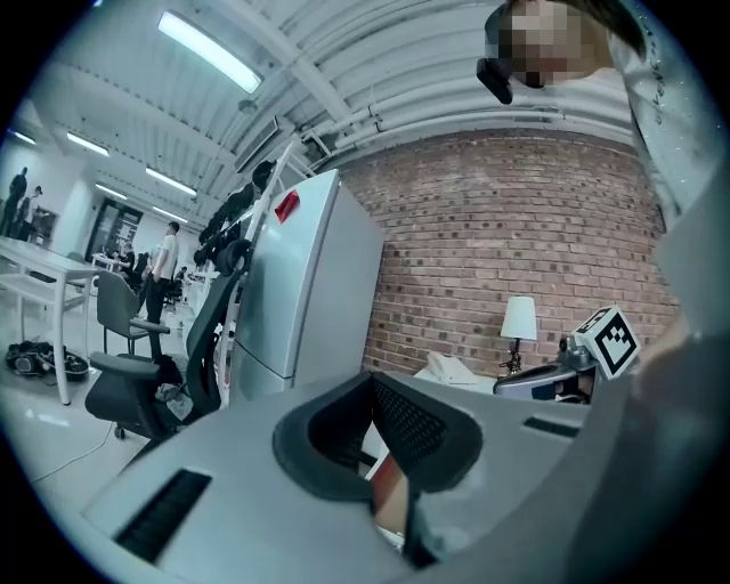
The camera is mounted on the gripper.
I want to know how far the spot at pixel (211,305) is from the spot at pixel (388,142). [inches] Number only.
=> 75.8
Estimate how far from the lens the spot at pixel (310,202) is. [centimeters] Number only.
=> 65.2
